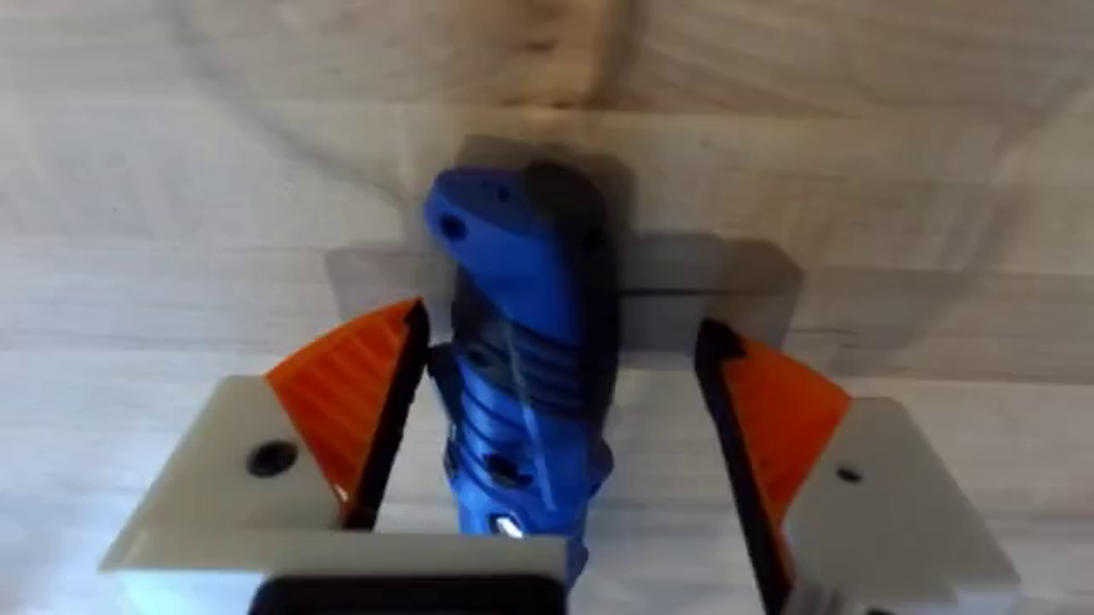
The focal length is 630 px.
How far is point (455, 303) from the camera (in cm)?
19.1
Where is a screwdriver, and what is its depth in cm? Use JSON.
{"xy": [511, 376], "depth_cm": 18.4}
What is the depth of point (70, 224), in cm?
19.1
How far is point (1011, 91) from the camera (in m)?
0.157
